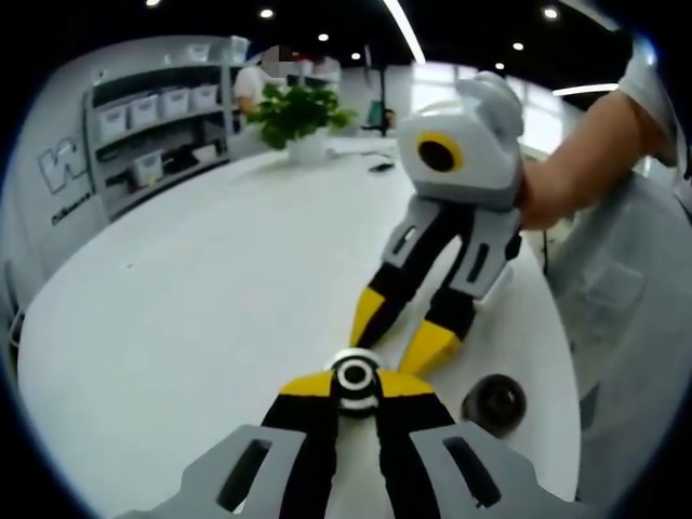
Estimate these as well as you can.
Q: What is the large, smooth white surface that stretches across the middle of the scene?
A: It is a white tabletop.
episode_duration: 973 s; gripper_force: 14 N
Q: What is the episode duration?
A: 973 s
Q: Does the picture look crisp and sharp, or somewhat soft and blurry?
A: The picture looks somewhat soft and blurry.
Q: how about pixel (363, 278), is it farther than 100 millimeters from the camera
Yes or no?
A: Yes.
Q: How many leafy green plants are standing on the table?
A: There is one leafy green plant on the table.
Q: For this image, determine the depth of pixel (183, 306). (Unit: mm)
A: 191
Q: Tell me which of pixel (412, 382) and the spot located at (356, 373) sits nearer to the lens.
A: pixel (412, 382)
